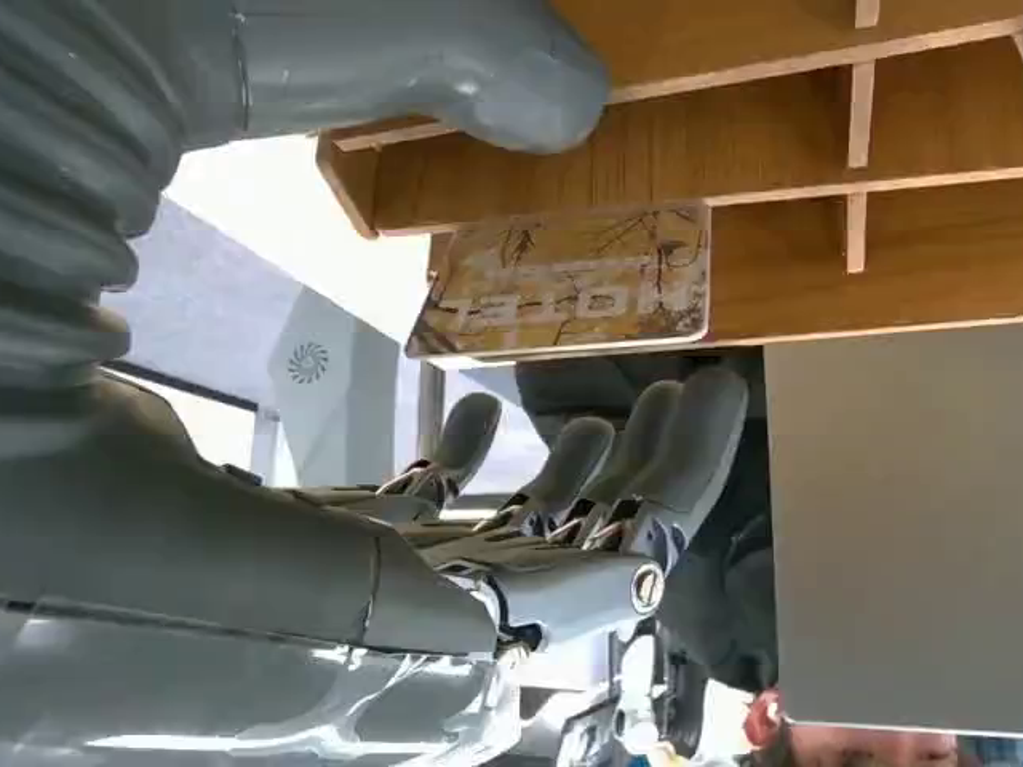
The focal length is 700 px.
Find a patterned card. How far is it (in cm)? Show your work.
Location: (558, 283)
Edge pixels: (430, 295), (707, 272)
Size in the image = sqrt((707 - 430)^2 + (295 - 272)^2) = 278 px
Physical size ≈ 5.4 cm
Depth = focal length * physical size / size in the image = 700 * 5.4 / 278 = 13.6 cm
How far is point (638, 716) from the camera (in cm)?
178.2
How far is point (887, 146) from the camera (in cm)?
12.8
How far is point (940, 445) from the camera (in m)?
0.322
